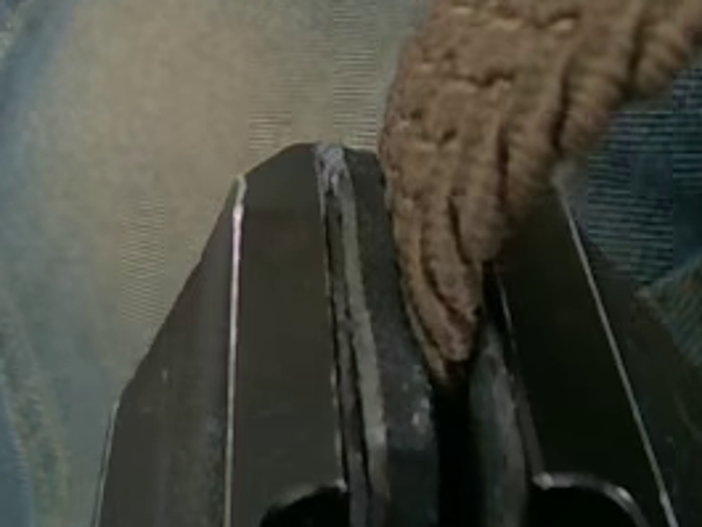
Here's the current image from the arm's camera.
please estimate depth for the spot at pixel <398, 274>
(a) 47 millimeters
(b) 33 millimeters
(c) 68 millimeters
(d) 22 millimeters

c

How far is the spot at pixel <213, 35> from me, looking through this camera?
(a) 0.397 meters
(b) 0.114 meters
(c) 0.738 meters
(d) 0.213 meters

d

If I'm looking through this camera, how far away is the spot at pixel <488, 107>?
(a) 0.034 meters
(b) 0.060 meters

b

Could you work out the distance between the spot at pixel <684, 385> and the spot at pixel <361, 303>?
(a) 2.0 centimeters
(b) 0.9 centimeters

a

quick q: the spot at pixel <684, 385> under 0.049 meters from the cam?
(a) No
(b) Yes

a

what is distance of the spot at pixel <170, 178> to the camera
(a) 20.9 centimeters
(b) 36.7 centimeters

a

